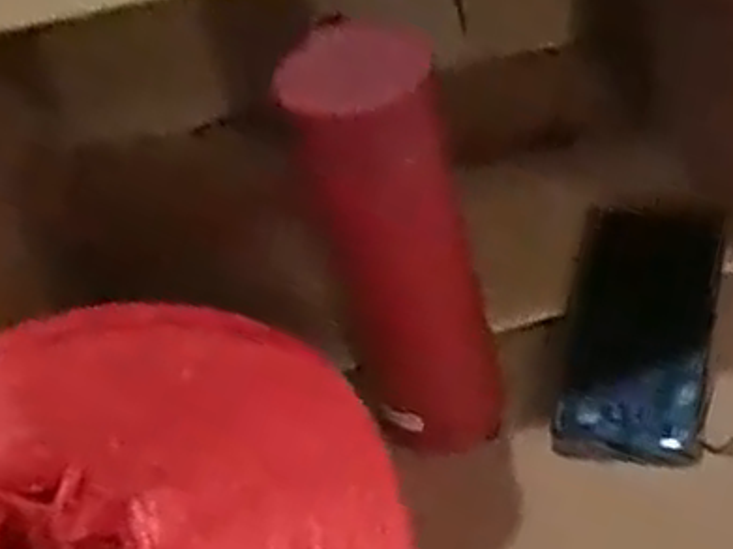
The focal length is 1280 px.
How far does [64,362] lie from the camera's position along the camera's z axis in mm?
574

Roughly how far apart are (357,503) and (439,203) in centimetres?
15.8

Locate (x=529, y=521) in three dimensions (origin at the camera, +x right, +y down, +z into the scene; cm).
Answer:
(7.9, 11.9, 61.6)

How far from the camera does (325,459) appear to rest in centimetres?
52.7

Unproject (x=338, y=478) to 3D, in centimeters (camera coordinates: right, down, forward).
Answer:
(-0.9, 8.0, 51.7)

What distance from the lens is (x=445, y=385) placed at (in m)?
0.650

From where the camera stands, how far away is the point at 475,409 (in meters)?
0.659

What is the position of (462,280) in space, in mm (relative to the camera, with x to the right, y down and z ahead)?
(47, 3, 626)

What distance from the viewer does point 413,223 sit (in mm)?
602

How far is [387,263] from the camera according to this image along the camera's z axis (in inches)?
24.20

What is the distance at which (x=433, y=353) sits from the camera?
0.643 meters

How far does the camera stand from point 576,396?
0.667 m

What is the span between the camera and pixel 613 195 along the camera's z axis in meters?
0.782
